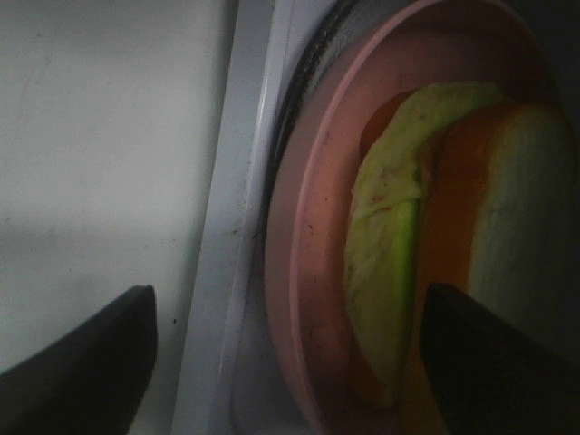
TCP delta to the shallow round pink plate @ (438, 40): 2.7 in to the right, then 2.6 in up, then 4.4 in forward.
